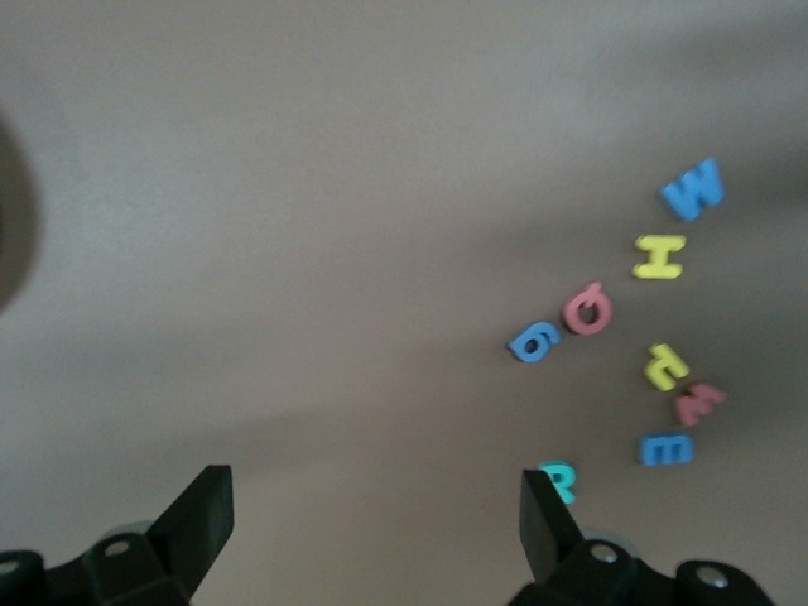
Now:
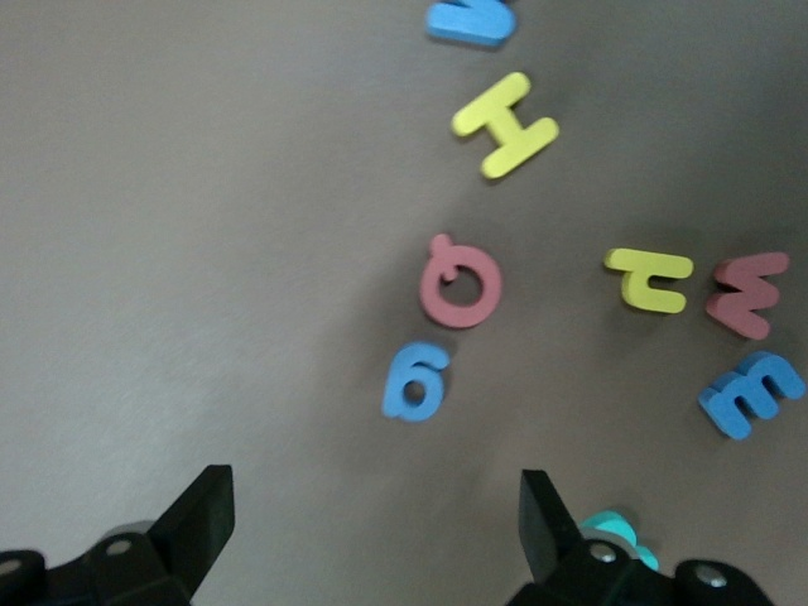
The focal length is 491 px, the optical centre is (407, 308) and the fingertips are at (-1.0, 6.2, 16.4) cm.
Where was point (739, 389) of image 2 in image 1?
[662, 442]
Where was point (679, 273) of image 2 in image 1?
[678, 374]
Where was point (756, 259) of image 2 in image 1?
[712, 389]
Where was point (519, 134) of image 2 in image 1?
[661, 264]
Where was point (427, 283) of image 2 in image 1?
[577, 301]
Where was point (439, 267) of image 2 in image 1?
[586, 297]
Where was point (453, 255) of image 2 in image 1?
[595, 296]
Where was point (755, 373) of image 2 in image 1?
[674, 439]
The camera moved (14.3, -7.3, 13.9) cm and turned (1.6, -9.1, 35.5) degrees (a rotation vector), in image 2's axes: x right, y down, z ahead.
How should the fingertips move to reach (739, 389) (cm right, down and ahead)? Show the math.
Match in image 1: (662, 442)
Lens distortion: small
Without the rotation = (662, 442) rotated by (-1.6, 9.1, -35.5) degrees = (808, 253)
Disparity in y = 253 − 389 = -136 px
Pixels from centre = 253 − 308 = -55 px
Depth = (focal length × move down − pixels from centre × move ahead) / disparity = (491 × (-7.3) − (-55) × 13.9) / (-136) = (-3584.3 − (-764.5)) / (-136) = -2819.8 / (-136) = 20.7 cm
Right of the camera = (x − centre x) × depth / focal length = (739 − 407) × 20.7 / 491 = 14.0 cm
Down from the camera = (y − centre y) × depth / focal length = (389 − 308) × 20.7 / 491 = 3.4 cm
Offset = (right, down, depth) − fingertips = (14.0, 3.4, 20.7) − (-1.0, 6.2, 16.4) = (15.0, -2.8, 4.3) cm
Between the fingers? no
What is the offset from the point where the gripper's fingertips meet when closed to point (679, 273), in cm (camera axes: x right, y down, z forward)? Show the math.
Match in image 1: (678, 374)
Lens distortion: small
Without the rotation = (678, 374) rotated by (-1.6, 9.1, -35.5) degrees = (776, 181)
Disparity in x = 776 − 679 = 97 px
Pixels from centre = 776 − 407 = 369 px
Depth = (focal length × move right − pixels from centre × move ahead) / disparity = (491 × 14.3 − 369 × 13.9) / 97 = (7021.3 − 5129.1) / 97 = 1892.2 / 97 = 19.5 cm
Right of the camera = (x − centre x) × depth / focal length = (679 − 407) × 19.5 / 491 = 10.8 cm
Down from the camera = (y − centre y) × depth / focal length = (273 − 308) × 19.5 / 491 = -1.4 cm
Offset = (right, down, depth) − fingertips = (10.8, -1.4, 19.5) − (-1.0, 6.2, 16.4) = (11.8, -7.6, 3.1) cm
Between the fingers? no
